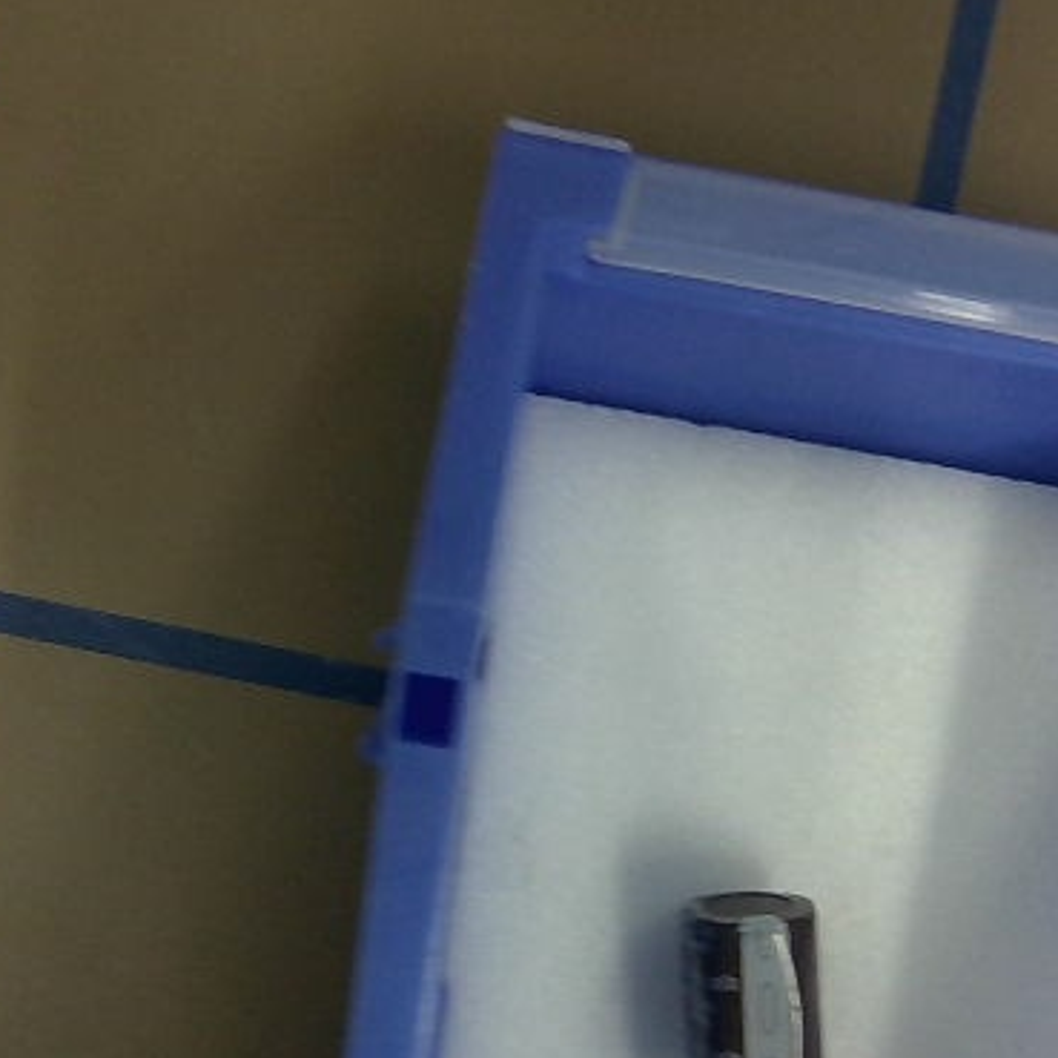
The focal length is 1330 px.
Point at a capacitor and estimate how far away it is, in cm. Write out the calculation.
Pixel: (746, 941)
Edges: (688, 1029), (817, 1023)
Apparent span = √((817 − 688)² + (1029 − 1023)²) = 129 px
Actual span ≈ 2.8 cm
Depth = focal length × actual span / apparent span = 1330 × 2.8 / 129 = 28.9 cm
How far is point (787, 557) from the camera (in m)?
0.303
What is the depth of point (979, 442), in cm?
29.5
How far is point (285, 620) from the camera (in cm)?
30.5
